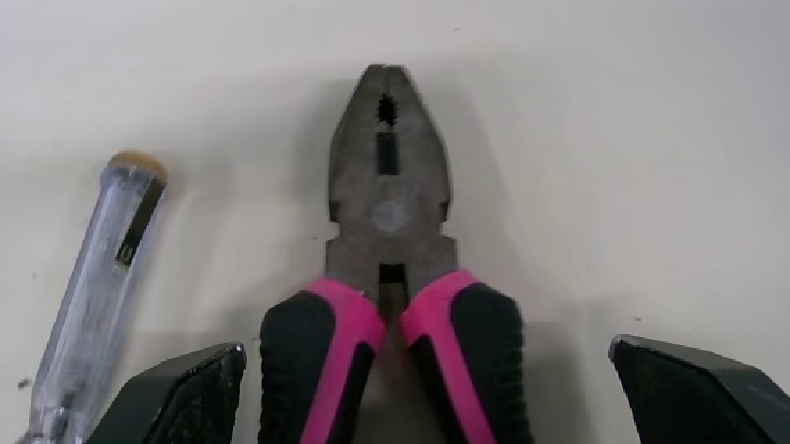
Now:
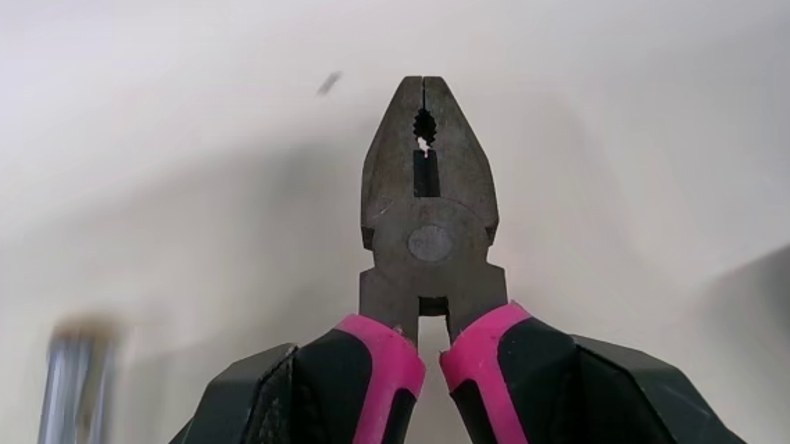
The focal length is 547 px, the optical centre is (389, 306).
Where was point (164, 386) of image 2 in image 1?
[217, 239]
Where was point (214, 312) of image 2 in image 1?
[284, 175]
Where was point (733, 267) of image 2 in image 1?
out of view
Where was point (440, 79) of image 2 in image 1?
moved
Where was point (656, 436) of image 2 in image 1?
on the gripper
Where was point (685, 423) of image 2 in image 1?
on the gripper
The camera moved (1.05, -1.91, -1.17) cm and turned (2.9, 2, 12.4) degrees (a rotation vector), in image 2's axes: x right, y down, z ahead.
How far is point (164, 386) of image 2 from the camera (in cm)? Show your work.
In image 1: (217, 239)
Lens distortion: small
With the camera's turn undone = (217, 239) rotated by (-2.9, -2, -12.4) degrees = (189, 307)
Disparity in y = 307 - 386 = -79 px
Pixels from centre = 307 - 306 = 1 px
Depth = (focal length * move down - pixels from centre * move ahead) / disparity = (547 * (-1.91) - 1 * (-1.17)) / (-79) = (-1044.77 - (-1.17)) / (-79) = -1043.6 / (-79) = 13.2 cm
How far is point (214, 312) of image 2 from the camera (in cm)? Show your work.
In image 1: (284, 175)
Lens distortion: small
With the camera's turn undone = (284, 175) rotated by (-2.9, -2, -12.4) degrees = (243, 230)
Disparity in y = 230 - 312 = -82 px
Pixels from centre = 230 - 306 = -76 px
Depth = (focal length * move down - pixels from centre * move ahead) / disparity = (547 * (-1.91) - (-76) * (-1.17)) / (-82) = (-1044.77 - 88.92) / (-82) = -1133.69 / (-82) = 13.8 cm
